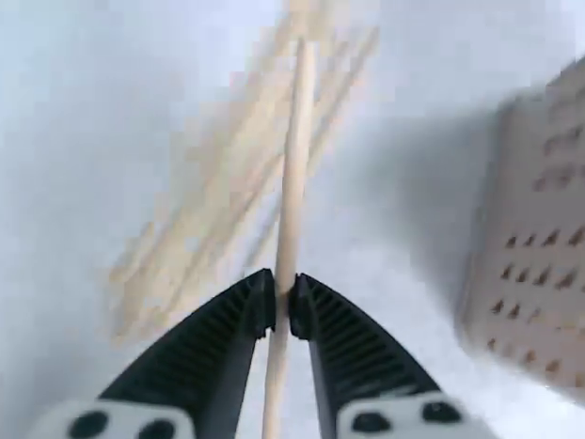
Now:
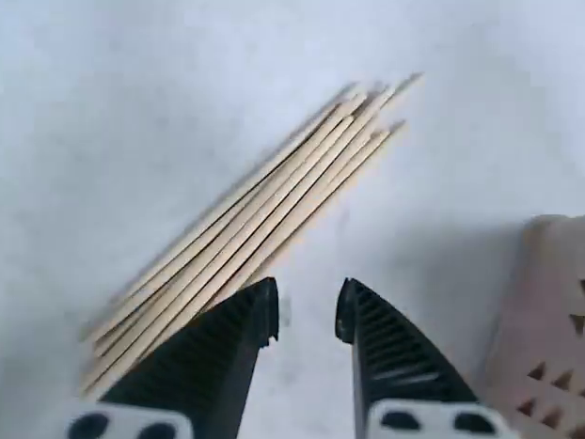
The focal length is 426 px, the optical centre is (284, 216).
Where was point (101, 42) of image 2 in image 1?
[71, 38]
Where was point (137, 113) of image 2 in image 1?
[114, 94]
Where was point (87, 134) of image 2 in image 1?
[75, 122]
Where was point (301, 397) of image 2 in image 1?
hidden
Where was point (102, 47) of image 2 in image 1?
[74, 42]
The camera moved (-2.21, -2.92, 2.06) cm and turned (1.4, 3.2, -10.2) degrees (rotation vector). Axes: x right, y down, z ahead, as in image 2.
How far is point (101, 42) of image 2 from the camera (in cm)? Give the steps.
Same point in image 1: (71, 38)
Lens distortion: small
Corrected for the turn = (71, 38) rotated by (-1.4, -3.2, 10.2) degrees = (78, 8)
Disparity in y = 8 - 42 = -34 px
Pixels from centre = 8 - 216 = -208 px
Depth = (focal length · move down - pixels from centre · move ahead) / disparity = (426 · (-2.92) - (-208) · 2.06) / (-34) = (-1243.92 - (-428.48)) / (-34) = -815.44 / (-34) = 24.0 cm
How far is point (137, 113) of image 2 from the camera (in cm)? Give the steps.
Same point in image 1: (114, 94)
Lens distortion: small
Corrected for the turn = (114, 94) rotated by (-1.4, -3.2, 10.2) degrees = (111, 72)
Disparity in y = 72 - 113 = -41 px
Pixels from centre = 72 - 216 = -144 px
Depth = (focal length · move down - pixels from centre · move ahead) / disparity = (426 · (-2.92) - (-144) · 2.06) / (-41) = (-1243.92 - (-296.64)) / (-41) = -947.28 / (-41) = 23.1 cm
